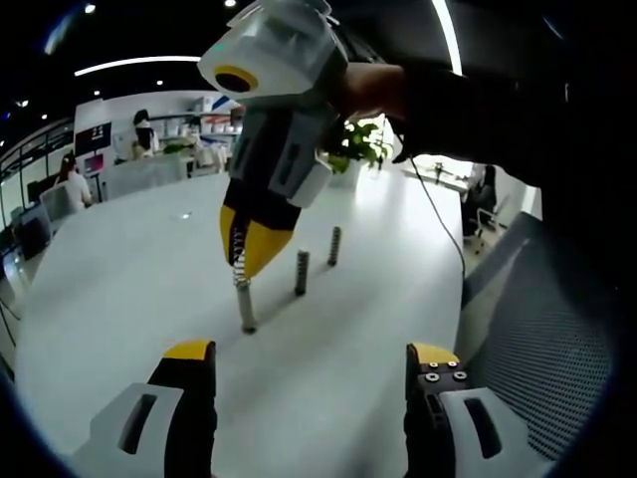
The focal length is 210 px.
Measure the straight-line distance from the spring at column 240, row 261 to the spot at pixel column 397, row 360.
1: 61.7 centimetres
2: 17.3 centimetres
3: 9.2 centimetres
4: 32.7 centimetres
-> 2
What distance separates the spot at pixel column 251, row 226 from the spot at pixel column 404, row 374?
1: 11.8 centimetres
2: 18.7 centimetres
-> 2
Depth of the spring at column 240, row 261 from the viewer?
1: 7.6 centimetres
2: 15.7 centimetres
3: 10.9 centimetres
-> 2
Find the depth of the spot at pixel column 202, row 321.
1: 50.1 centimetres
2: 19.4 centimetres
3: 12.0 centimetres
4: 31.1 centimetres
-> 2
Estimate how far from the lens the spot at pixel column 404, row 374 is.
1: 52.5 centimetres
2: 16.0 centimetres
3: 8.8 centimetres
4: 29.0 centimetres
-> 2
